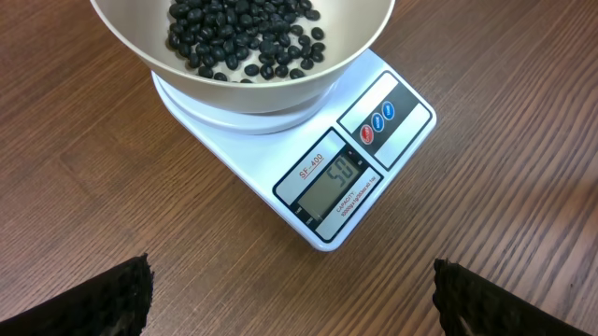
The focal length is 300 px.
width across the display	2.0cm
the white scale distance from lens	22.3cm
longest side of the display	5.0cm
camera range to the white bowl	18.4cm
